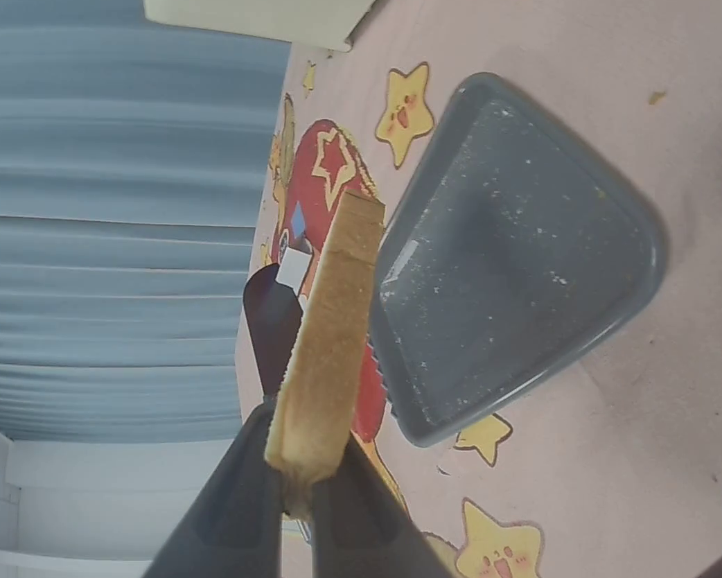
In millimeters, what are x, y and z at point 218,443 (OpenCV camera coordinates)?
(-1353, 1582, 3338)

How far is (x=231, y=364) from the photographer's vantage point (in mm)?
2027

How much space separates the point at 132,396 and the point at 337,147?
2.472 m

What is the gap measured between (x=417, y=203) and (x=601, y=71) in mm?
100

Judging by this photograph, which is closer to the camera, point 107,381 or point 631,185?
point 631,185

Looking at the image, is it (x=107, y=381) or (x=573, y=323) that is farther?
(x=107, y=381)

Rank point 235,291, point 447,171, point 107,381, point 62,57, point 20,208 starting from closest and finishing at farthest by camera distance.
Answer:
point 447,171 → point 62,57 → point 20,208 → point 235,291 → point 107,381

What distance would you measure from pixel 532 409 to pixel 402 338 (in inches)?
3.29

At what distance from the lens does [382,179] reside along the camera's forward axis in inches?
8.58

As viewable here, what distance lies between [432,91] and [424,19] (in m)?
0.042

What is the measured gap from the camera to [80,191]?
88.0 cm

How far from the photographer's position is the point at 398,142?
196 millimetres

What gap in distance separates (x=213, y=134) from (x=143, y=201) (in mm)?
329

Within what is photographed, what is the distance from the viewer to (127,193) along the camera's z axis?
94.6 cm

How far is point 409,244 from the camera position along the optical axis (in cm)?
18.9

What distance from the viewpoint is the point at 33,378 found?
1649mm

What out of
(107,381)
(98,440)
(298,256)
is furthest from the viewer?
(98,440)

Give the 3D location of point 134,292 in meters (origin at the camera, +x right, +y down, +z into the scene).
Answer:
(-0.918, 0.044, 1.299)

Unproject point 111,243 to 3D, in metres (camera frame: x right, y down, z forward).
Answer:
(-0.857, -0.132, 1.056)

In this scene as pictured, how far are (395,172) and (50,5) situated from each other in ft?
3.006

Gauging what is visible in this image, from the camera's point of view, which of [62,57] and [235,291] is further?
[235,291]

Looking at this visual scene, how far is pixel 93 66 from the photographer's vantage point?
1.990 ft

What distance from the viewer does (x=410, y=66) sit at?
0.575ft
